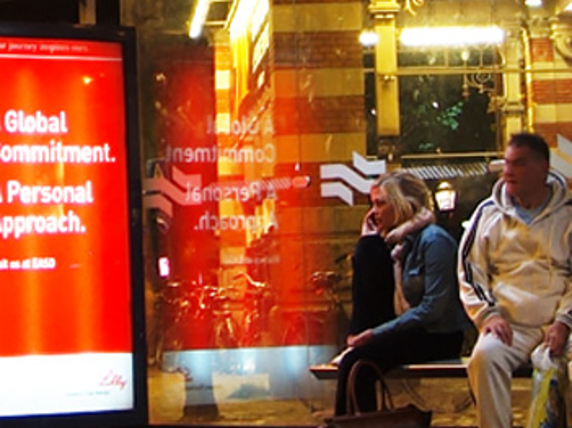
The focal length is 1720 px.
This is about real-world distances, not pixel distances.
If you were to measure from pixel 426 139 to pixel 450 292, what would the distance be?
2.33 m

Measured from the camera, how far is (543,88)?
1182 cm

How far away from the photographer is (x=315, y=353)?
35.7ft

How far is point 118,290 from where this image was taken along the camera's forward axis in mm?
10209

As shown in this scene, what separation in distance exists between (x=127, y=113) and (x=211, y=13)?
1235 millimetres

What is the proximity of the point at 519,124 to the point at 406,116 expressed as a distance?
78 cm

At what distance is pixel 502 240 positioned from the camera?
8864 millimetres

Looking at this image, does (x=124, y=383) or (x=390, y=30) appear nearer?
(x=124, y=383)

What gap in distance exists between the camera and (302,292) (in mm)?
10994

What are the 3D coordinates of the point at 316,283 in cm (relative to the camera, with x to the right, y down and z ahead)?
(20, 45, 1096)

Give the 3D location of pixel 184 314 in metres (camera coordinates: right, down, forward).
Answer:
(-0.64, 0.64, 10.94)

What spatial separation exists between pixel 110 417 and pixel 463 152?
3127mm

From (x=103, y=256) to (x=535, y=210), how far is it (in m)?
2.73

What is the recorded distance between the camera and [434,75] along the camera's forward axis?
1173 cm

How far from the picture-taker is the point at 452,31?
11984mm

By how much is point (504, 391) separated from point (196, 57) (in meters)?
3.59

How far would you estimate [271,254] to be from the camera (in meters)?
11.0

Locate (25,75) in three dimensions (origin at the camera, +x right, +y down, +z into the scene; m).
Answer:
(-1.52, -0.81, 9.98)

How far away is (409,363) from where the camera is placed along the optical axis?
9.23 metres

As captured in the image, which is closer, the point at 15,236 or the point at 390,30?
the point at 15,236
